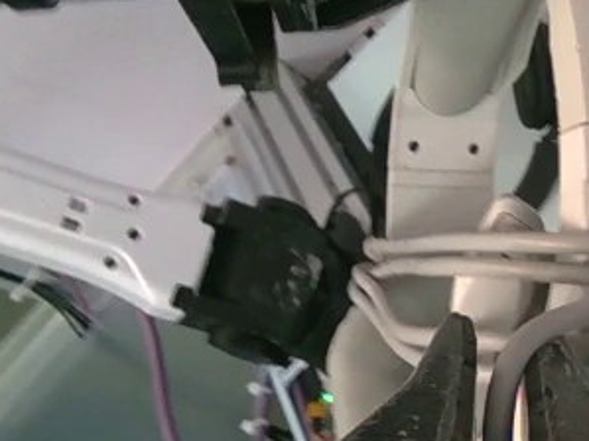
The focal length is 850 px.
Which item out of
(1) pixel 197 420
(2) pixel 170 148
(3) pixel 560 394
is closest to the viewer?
(3) pixel 560 394

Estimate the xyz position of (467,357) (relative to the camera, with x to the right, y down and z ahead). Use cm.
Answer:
(2.4, 1.9, 11.6)

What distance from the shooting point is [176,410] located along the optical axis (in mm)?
701

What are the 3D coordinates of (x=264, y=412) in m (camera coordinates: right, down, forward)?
(-0.018, 0.137, 0.625)

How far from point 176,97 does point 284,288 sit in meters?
0.359

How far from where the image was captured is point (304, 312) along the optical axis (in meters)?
0.484

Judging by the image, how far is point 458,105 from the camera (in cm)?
28.2

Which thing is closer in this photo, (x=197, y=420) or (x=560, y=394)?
(x=560, y=394)

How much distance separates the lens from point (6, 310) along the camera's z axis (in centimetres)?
96.7

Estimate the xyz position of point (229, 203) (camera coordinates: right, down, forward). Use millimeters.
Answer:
(-32, -9, 481)

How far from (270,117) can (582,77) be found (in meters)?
0.631

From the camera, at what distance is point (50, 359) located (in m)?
0.874

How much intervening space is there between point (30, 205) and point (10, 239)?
0.018 m

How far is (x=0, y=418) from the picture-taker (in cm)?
89.4

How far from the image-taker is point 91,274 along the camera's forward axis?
0.463 meters

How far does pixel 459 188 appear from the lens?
0.953 feet

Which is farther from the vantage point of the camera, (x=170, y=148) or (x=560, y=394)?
(x=170, y=148)

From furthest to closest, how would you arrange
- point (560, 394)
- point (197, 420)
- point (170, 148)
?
point (170, 148) → point (197, 420) → point (560, 394)

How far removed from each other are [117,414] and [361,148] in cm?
30.4

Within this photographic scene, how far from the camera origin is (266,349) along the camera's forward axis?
49.0cm

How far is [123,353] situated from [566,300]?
68.2 cm

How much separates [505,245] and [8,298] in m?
0.860
